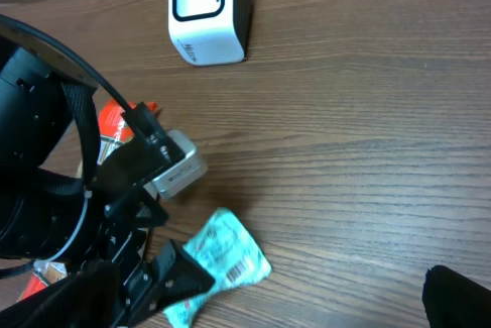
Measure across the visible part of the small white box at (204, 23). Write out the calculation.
Real size ≈ 10.0 cm
Opposite edges: (168, 23), (249, 23)
Size in pixels = 249 − 168 = 81 px
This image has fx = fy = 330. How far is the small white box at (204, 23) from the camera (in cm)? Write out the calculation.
Depth = focal length × real size ÷ size in pixels = 330 × 10.0 ÷ 81 = 40.7 cm
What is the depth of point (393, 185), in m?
0.321
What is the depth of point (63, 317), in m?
0.072
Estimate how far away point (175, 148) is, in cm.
24.5
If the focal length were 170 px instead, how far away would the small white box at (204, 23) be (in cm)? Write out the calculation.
Depth = focal length × real size ÷ size in pixels = 170 × 10.0 ÷ 81 = 21.0 cm
